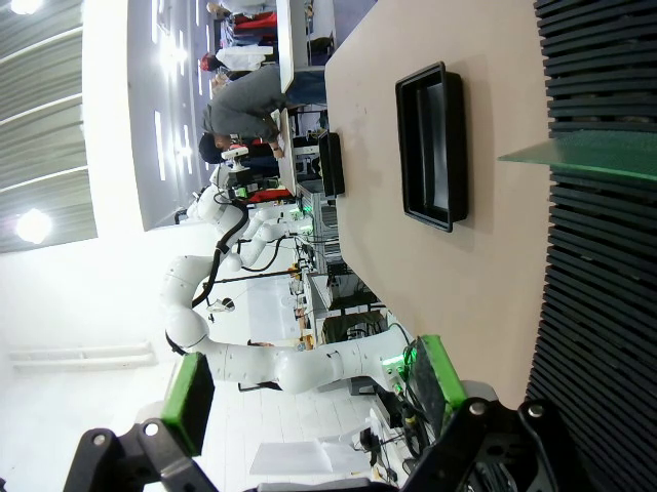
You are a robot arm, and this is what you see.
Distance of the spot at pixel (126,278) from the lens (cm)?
approx. 392 centimetres
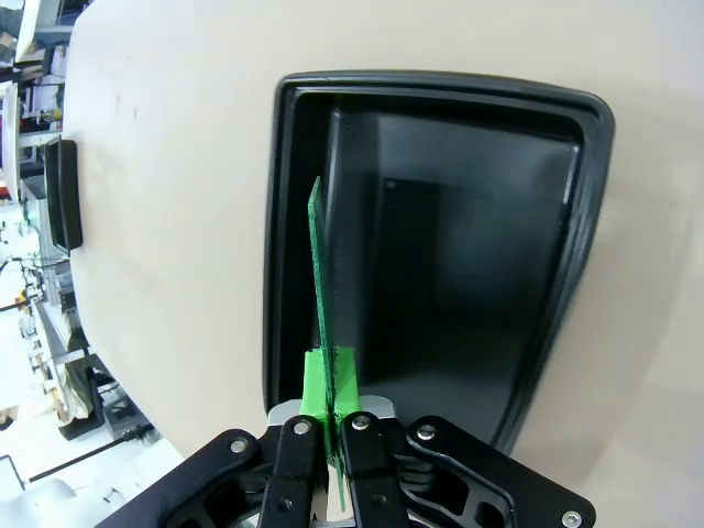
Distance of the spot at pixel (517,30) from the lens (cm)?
approx. 12 centimetres
